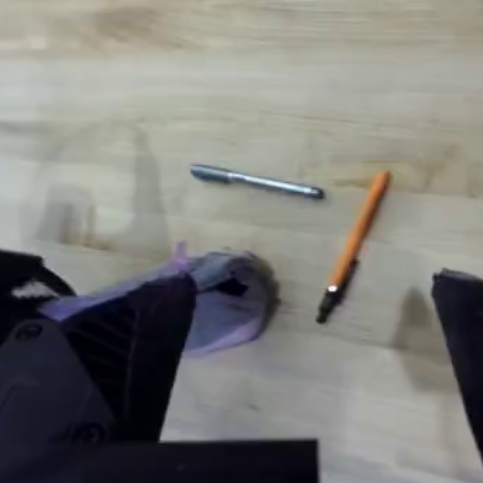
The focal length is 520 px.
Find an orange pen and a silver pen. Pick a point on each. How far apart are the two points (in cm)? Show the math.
Orange pen: at (347, 264), depth ≈ 45.3 cm
Silver pen: at (208, 172), depth ≈ 51.6 cm
Offset in the image plane ≈ 16.1 cm
Depth offset = 51.6 - 45.3 = 6.3 cm
Total distance = sqrt(offset in the image plane^2 + depth offset^2) = sqrt(16.1^2 + 6.3^2) = 17.3 cm
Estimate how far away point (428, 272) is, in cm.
43.6
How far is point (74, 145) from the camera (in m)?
0.596
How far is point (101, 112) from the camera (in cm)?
58.8
